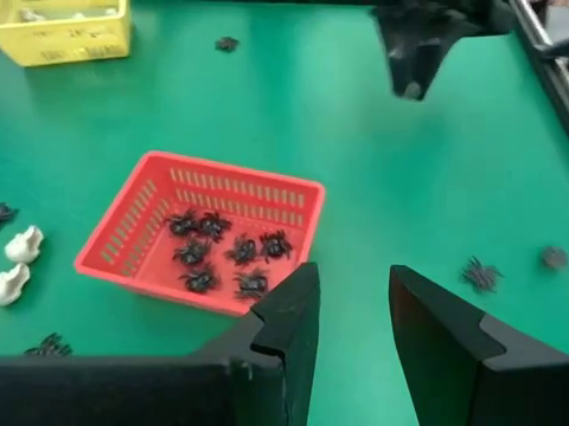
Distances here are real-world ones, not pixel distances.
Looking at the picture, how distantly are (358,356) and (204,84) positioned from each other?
360 millimetres

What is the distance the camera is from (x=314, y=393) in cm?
27.1

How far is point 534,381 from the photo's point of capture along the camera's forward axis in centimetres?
4.2

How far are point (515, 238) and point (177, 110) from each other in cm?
38.1

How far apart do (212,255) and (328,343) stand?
12.3cm

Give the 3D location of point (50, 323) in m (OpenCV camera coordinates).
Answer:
(-0.179, 0.085, 0.310)

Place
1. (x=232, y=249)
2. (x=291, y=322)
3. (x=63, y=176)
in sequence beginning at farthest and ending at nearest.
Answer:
(x=63, y=176) → (x=232, y=249) → (x=291, y=322)

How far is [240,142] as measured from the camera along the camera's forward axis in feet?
1.373

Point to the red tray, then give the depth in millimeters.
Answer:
[203,231], 345 millimeters

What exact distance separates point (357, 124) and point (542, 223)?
0.704ft

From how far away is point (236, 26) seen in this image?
0.549 metres

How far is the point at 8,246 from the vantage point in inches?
13.06

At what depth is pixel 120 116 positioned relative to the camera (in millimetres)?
447

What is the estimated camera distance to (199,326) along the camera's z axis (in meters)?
0.304

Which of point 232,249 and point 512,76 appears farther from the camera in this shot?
point 512,76

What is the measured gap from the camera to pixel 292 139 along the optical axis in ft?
1.378

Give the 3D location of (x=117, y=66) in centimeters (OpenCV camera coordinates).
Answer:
(-20.7, -18.3, 49.9)

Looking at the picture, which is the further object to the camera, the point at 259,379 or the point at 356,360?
the point at 356,360
